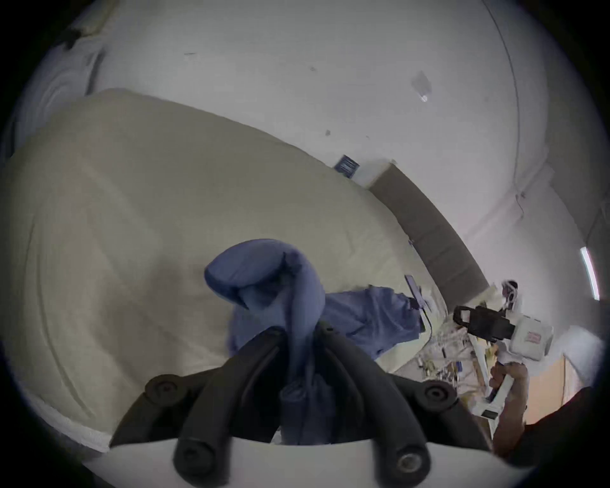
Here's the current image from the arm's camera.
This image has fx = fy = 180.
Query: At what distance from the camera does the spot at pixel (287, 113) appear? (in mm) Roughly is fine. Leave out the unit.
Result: 864
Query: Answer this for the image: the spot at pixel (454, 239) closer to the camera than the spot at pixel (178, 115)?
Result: Nope.
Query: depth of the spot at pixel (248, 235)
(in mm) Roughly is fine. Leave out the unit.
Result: 354
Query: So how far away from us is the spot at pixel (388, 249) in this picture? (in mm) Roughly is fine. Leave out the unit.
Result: 762
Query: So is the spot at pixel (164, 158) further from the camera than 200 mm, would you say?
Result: Yep.
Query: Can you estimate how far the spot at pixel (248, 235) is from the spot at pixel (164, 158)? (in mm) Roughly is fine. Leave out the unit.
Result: 314
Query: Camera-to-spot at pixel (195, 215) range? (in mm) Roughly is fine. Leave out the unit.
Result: 301
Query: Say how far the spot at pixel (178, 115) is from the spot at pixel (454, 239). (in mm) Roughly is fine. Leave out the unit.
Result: 1511
